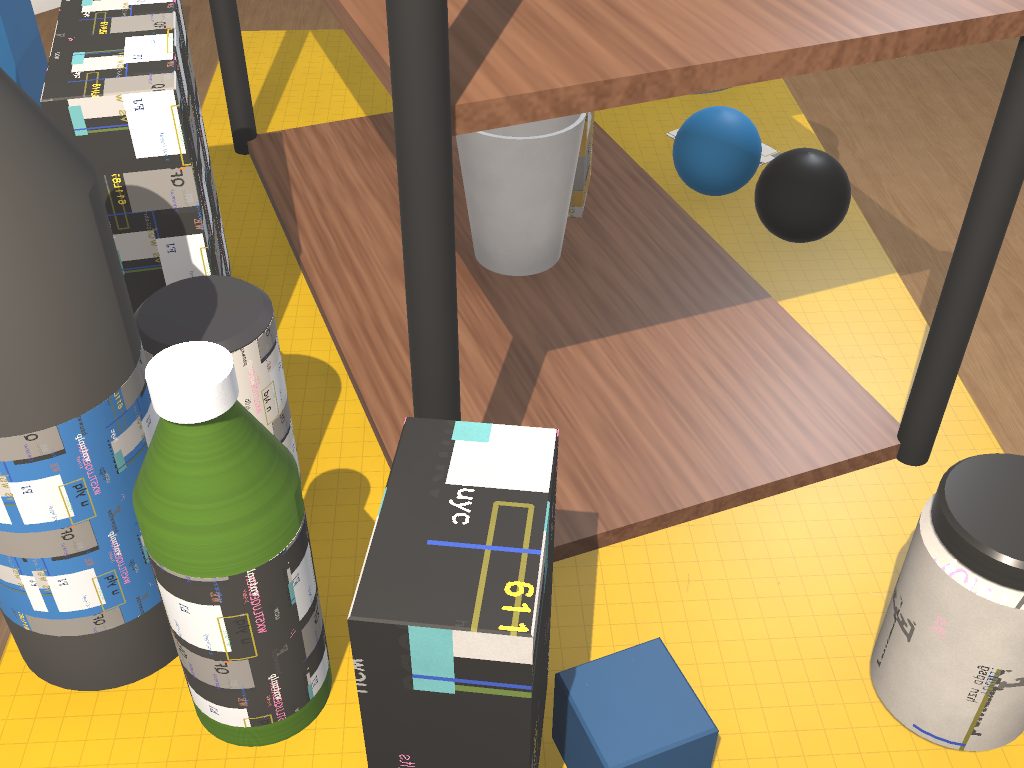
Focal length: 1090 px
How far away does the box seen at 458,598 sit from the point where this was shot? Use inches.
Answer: 13.4 in
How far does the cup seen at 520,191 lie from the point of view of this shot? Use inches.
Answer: 27.0 in
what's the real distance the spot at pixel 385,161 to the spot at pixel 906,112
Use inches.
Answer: 78.1 in
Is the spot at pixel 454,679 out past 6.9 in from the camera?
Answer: yes
